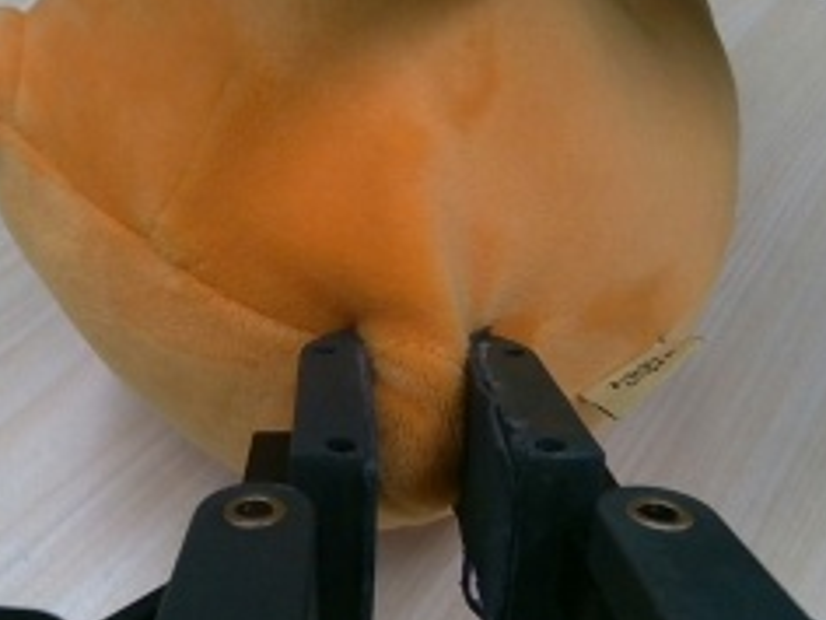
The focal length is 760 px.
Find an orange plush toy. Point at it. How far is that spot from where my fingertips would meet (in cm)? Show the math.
Where the fingertips would meet: pixel (411, 407), depth ≈ 11.4 cm
Orange plush toy: pixel (386, 138), depth ≈ 9.0 cm
Forward = object depth - fingertip depth = 9.0 - 11.4 = -2.4 cm
Right of the fingertips ≈ -0.5 cm
Down from the fingertips ≈ -3.3 cm
Total distance = √(forward² + right² + down²) = √((-2.4)² + (-0.5)² + (-3.3)²) = 4.1 cm
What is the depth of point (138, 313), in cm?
10.7
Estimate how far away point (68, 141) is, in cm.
10.7
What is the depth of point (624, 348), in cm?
10.9
